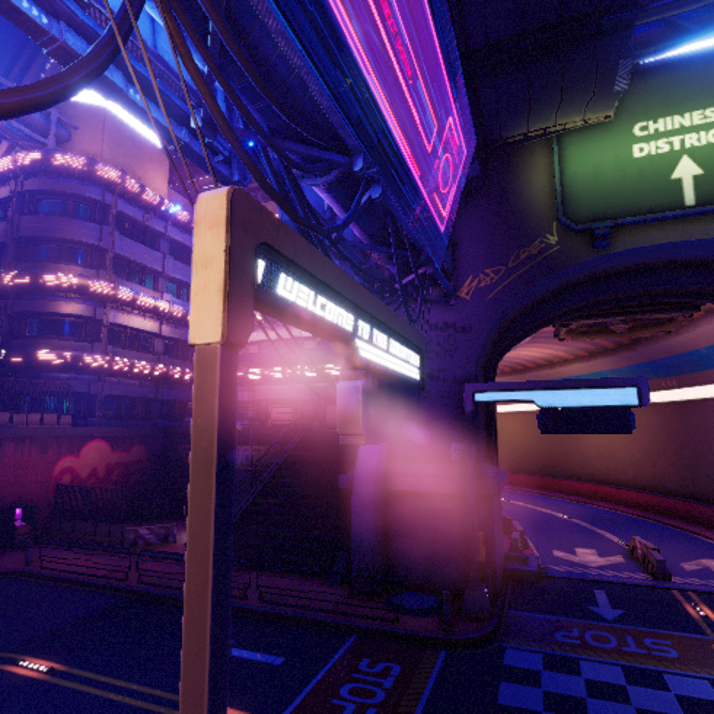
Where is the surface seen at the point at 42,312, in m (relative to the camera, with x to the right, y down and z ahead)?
(-18.73, -2.63, 27.60)

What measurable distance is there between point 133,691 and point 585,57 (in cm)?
1955

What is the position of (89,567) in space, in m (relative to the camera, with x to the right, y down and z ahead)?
(-10.68, 8.42, 18.38)

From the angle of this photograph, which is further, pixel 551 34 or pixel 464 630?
pixel 464 630

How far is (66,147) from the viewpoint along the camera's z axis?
30443mm

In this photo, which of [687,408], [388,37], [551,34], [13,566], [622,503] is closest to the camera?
[388,37]

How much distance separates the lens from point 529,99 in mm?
14439

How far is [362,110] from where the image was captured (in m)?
8.03

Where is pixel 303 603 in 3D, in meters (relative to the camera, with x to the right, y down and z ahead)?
(-1.78, 8.24, 15.41)

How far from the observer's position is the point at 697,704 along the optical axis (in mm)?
10121

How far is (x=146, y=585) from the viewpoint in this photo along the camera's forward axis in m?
17.2

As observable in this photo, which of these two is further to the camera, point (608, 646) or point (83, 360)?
point (83, 360)

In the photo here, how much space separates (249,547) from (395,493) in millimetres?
7795

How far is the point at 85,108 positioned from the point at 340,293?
118 ft

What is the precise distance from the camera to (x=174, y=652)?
12.5 metres

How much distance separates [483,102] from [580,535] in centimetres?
2312

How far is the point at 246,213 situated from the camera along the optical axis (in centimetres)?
297

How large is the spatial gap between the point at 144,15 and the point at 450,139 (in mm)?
7845

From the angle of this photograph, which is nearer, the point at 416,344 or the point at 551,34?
the point at 416,344

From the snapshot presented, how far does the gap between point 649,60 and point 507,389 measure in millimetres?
12814

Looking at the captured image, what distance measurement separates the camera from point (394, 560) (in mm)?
17326

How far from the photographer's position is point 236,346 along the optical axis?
2.80 meters

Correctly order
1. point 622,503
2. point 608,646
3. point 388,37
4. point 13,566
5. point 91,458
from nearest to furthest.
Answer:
point 388,37, point 608,646, point 13,566, point 91,458, point 622,503
